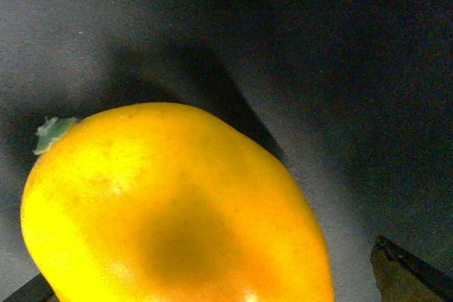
Question: How far does the mango located at [184, 250] sit to either side of the jaws?
Answer: Should be 0.4 inches to the left.

